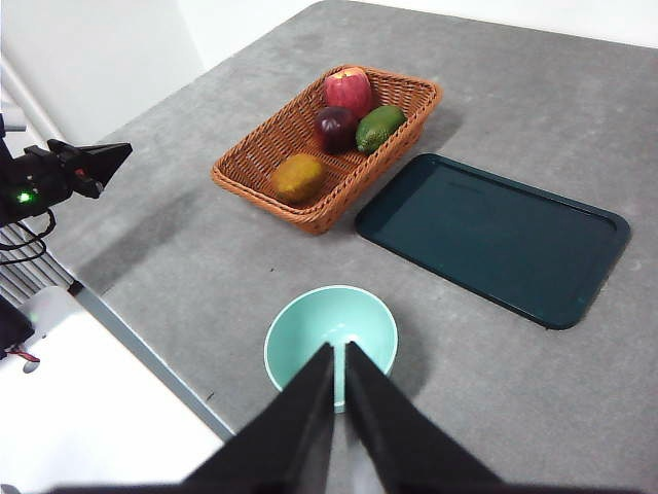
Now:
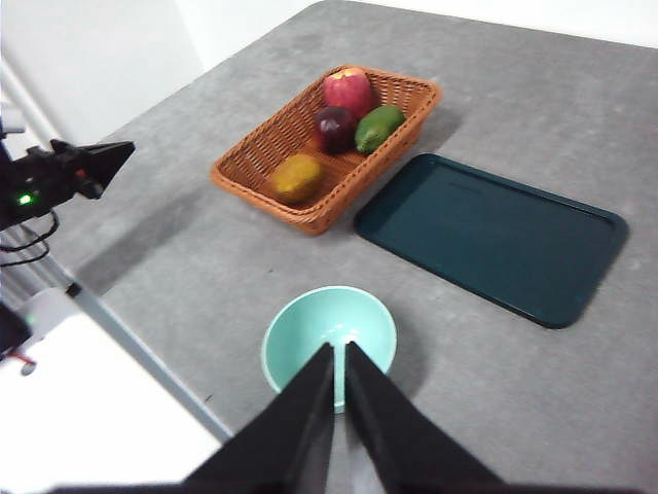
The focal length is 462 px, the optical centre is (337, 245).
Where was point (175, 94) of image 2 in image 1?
[175, 93]
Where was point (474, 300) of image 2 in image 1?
[475, 300]
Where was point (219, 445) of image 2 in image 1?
[221, 443]
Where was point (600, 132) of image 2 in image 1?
[601, 132]
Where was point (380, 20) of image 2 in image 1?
[381, 19]
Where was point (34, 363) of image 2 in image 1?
[36, 361]
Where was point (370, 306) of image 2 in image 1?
[371, 306]
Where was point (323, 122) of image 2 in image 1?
[324, 122]
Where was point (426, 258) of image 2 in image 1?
[427, 258]
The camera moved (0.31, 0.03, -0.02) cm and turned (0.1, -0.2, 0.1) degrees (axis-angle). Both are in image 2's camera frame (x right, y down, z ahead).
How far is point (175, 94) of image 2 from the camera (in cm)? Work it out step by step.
In image 1: (175, 93)
Lens distortion: small
Corrected for the turn = (175, 93) rotated by (-0.1, 0.2, -0.1) degrees = (177, 94)
Disparity in x = 177 − 175 = 2 px, too small to triangulate
Estimated depth ≈ 87.1 cm
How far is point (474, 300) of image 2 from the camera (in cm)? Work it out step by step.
In image 1: (475, 300)
Lens distortion: small
Corrected for the turn = (475, 300) rotated by (-0.1, 0.2, -0.1) degrees = (477, 301)
Disparity in x = 477 − 474 = 3 px, too small to triangulate
Estimated depth ≈ 47.1 cm
